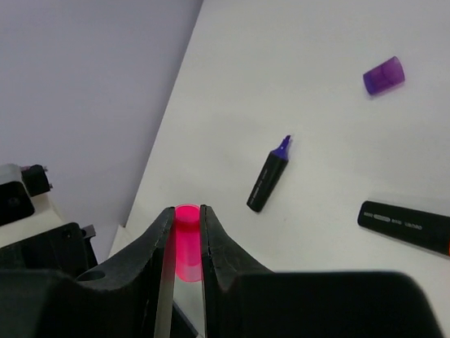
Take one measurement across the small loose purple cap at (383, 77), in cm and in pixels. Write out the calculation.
Real size ~ 2.4 cm
Edges: (378, 66), (389, 89)
Size in pixels = sqrt((389 - 378)**2 + (89 - 66)**2) = 25 px
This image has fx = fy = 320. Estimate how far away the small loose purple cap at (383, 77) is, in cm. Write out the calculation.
Depth = focal length * real size / size in pixels = 320 * 2.4 / 25 = 30.7 cm
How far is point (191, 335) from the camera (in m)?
0.431
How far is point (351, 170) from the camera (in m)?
0.308
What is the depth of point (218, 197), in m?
0.472
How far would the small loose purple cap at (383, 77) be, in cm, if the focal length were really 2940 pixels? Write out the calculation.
Depth = focal length * real size / size in pixels = 2940 * 2.4 / 25 = 282.2 cm
